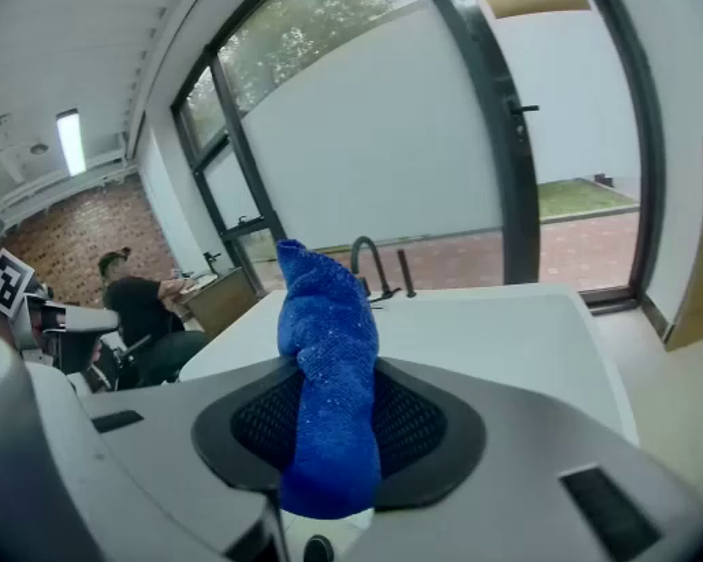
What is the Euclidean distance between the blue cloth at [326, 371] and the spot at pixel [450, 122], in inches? about 46.1 inches
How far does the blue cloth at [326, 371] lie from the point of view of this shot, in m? about 0.092 meters
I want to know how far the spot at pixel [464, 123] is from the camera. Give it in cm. about 75.6 centimeters
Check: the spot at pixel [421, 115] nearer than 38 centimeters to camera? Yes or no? no
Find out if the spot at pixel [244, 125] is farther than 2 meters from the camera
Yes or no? no
